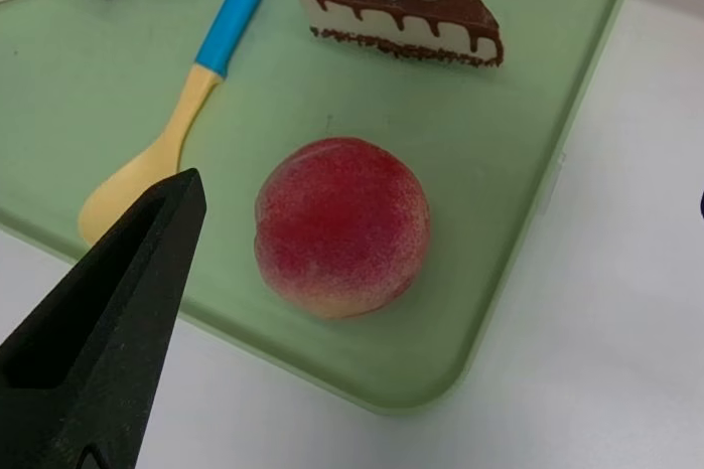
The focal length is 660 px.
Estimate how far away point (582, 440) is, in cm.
27.8
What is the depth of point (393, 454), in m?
0.288
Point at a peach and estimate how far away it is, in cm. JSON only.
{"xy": [342, 211], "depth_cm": 23.8}
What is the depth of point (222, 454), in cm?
29.9
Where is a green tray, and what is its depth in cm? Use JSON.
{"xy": [42, 101], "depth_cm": 34.7}
